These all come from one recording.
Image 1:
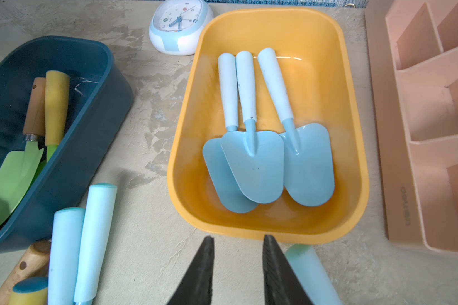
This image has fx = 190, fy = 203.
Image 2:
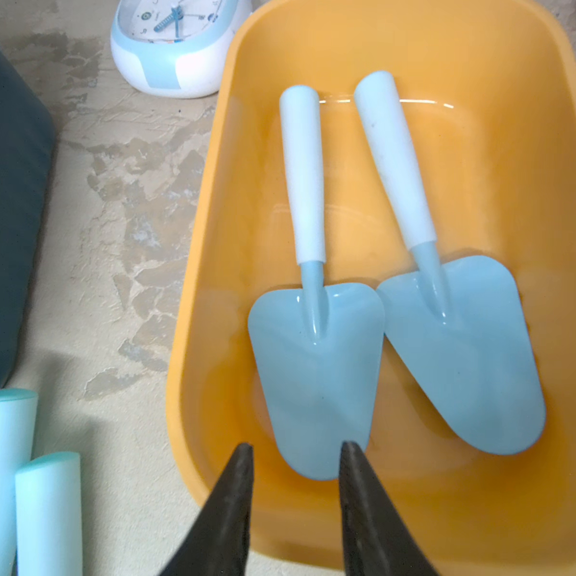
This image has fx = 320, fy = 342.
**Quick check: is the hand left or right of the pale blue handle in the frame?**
left

